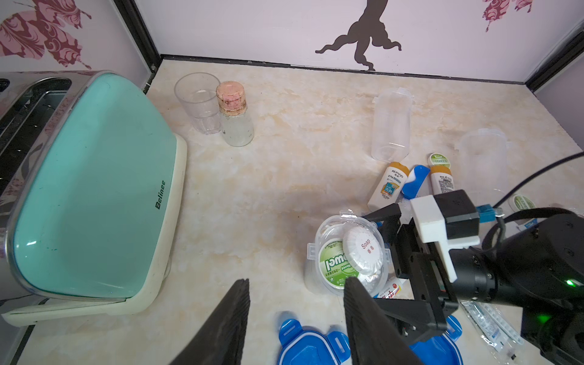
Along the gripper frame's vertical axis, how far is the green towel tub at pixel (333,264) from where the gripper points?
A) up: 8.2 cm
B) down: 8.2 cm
B

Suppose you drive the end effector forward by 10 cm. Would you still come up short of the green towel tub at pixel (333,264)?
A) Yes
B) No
B

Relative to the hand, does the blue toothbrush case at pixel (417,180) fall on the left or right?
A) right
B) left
A

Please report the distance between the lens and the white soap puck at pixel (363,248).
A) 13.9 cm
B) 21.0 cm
B

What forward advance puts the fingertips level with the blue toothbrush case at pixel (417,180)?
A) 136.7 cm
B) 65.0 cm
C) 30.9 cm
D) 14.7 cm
C

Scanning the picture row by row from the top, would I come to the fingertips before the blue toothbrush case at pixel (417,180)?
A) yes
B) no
B

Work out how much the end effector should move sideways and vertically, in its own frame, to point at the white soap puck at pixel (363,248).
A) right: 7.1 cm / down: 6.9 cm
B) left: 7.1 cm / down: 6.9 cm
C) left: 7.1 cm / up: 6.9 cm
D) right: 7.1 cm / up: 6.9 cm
A

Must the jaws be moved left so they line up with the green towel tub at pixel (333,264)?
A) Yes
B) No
B

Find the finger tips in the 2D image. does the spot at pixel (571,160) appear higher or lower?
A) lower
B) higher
B

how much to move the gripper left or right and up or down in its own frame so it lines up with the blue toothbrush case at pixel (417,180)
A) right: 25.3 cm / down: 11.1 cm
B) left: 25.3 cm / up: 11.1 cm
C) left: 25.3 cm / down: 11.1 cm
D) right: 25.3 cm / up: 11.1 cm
A

